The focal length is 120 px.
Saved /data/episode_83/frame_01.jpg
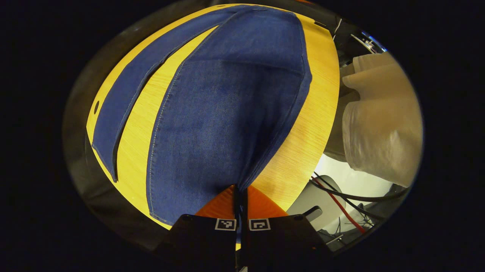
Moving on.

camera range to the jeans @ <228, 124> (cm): 13.3
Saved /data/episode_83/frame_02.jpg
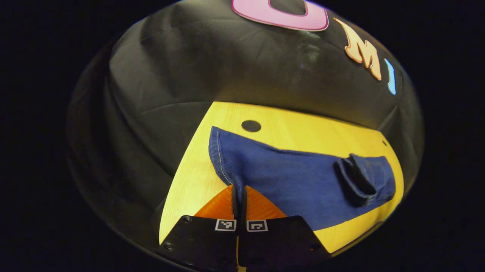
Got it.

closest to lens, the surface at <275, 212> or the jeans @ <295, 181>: surface at <275, 212>
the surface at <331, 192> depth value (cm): 16.9
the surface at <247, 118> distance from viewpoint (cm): 34.0
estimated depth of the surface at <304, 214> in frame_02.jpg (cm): 14.2
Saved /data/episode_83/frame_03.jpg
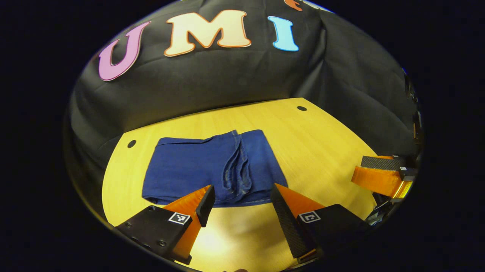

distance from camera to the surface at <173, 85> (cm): 36.2
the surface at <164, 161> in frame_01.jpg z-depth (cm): 14.0
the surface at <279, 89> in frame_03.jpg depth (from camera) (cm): 51.2
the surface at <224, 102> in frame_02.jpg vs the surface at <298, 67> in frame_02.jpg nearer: surface at <298, 67> in frame_02.jpg
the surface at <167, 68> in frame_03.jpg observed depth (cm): 30.6
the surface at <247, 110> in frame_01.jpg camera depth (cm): 13.2
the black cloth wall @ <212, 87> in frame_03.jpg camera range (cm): 42.2
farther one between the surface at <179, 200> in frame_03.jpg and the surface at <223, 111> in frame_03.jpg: surface at <223, 111> in frame_03.jpg
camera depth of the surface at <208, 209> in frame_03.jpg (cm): 10.6
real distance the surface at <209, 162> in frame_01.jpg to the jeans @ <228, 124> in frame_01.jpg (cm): 5.3
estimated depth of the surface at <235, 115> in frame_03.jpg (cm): 46.0
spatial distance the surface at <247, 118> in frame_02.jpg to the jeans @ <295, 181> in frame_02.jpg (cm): 22.6
